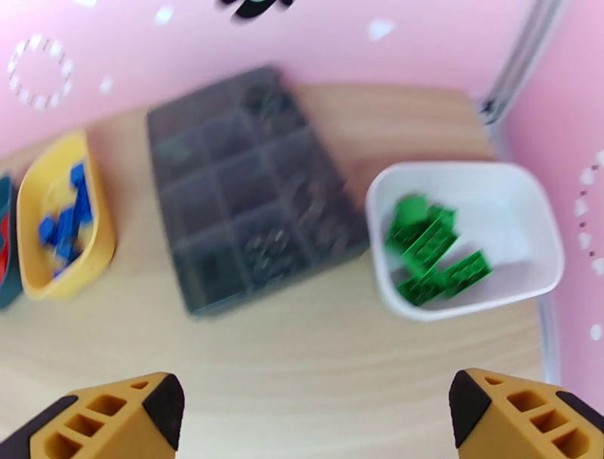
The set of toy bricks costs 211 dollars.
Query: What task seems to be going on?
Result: A gripper seems to be sorting toy bricks into containers by colour.
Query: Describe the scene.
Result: A wooden-looking surface holds a dark compartmented tray, a white container of green bricks and a yellow container of blue pieces. Part of another dark container shows at the left edge, and pink panels with white markings stand behind and to the right. Two yellow and black gripper fingers reach in from the bottom.
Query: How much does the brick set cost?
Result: The brick set costs 211 dollars.
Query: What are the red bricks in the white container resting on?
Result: The bricks in the white container are green, and they rest on its bottom.
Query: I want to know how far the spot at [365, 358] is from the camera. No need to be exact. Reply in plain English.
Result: From the viewpoint of this photo, the spot at [365, 358] is 315 mm away.
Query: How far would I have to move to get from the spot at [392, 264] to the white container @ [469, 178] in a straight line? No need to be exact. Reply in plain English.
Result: Taking depth into account, the spot at [392, 264] and the white container @ [469, 178] are 143 mm apart.
